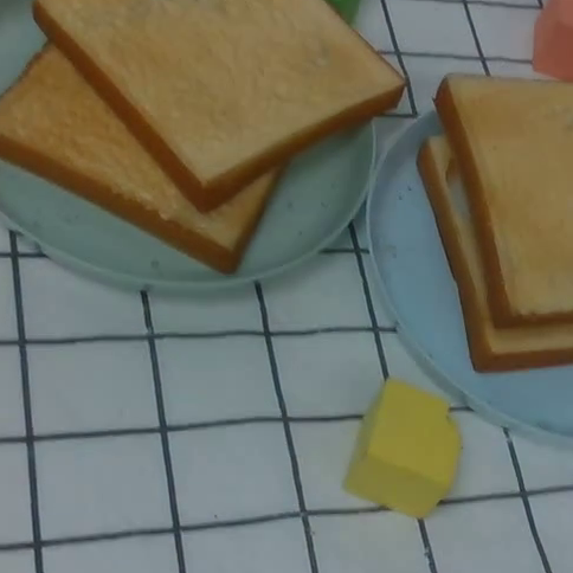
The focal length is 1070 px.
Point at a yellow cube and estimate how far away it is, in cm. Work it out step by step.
Location: (405, 464)
Endpoints: (386, 508), (431, 392)
Size in pixels = √((431 - 386)² + (508 - 392)²) = 124 px
True size ≈ 4.9 cm
Depth = focal length × true size / size in pixels = 1070 × 4.9 / 124 = 42.3 cm
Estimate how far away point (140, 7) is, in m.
0.456
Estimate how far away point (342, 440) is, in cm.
42.9
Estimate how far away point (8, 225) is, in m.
0.421
